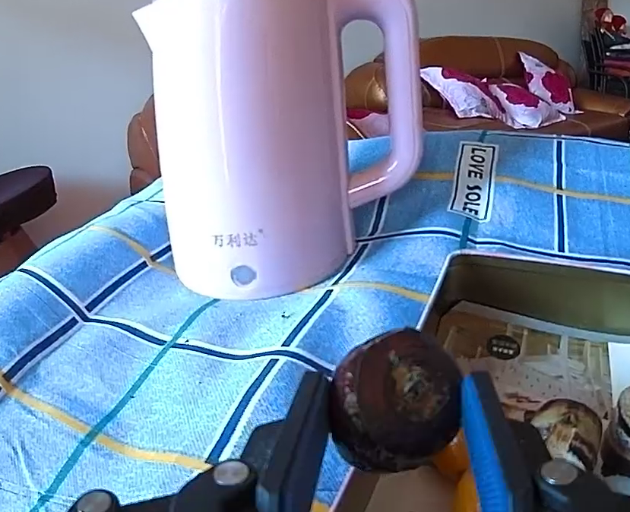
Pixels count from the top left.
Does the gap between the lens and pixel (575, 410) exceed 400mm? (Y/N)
N.

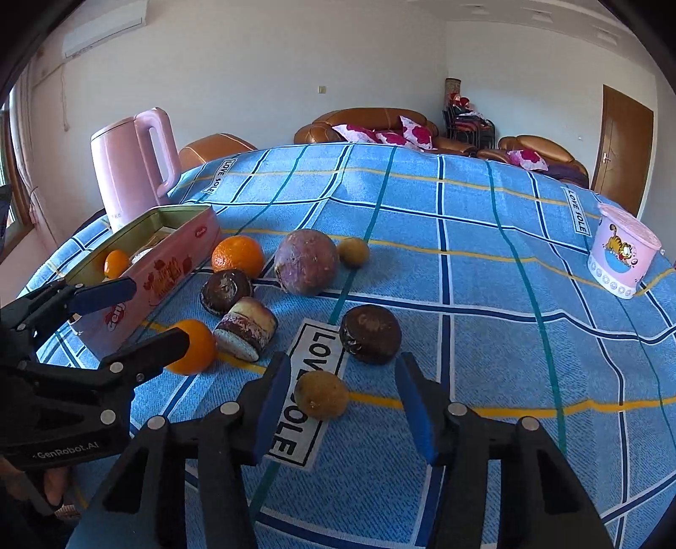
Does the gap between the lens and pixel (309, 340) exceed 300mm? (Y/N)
N.

